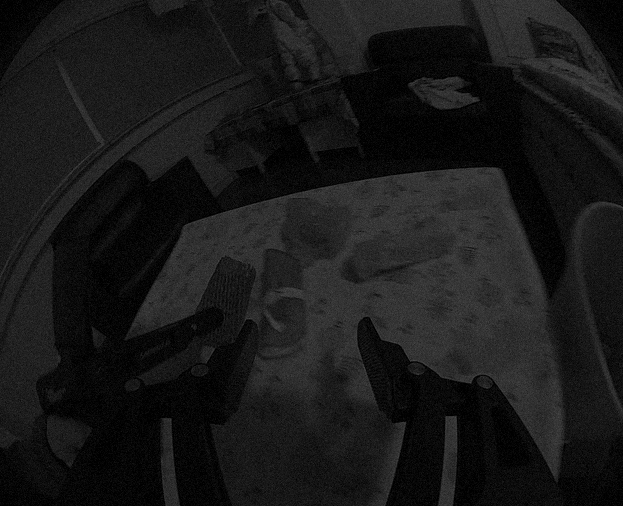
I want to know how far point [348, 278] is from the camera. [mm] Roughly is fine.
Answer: 210
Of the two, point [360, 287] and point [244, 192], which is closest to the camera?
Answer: point [360, 287]
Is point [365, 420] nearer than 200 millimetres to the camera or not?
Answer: Yes.
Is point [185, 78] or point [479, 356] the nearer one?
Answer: point [479, 356]
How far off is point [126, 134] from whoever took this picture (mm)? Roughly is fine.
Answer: 1142
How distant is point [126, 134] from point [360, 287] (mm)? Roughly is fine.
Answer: 1897
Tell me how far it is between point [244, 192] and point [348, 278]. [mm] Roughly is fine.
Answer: 1728
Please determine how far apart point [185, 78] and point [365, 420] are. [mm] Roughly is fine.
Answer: 2358
